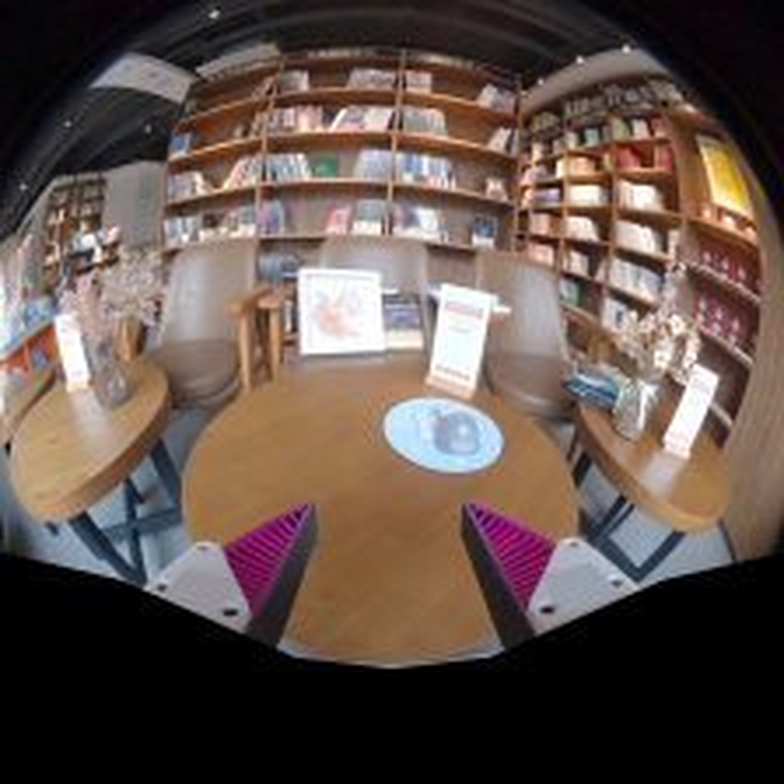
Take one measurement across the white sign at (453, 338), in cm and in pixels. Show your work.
Physical span ~ 9.3 cm
Edge pixels: (435, 335), (480, 344)
Apparent span = sqrt((480 - 435)**2 + (344 - 335)**2) = 46 px
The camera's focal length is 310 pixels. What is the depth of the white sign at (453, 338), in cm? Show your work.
Depth = focal length * physical span / apparent span = 310 * 9.3 / 46 = 62.7 cm
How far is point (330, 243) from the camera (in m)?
1.109
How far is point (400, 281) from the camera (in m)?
1.139
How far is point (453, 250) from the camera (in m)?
2.122
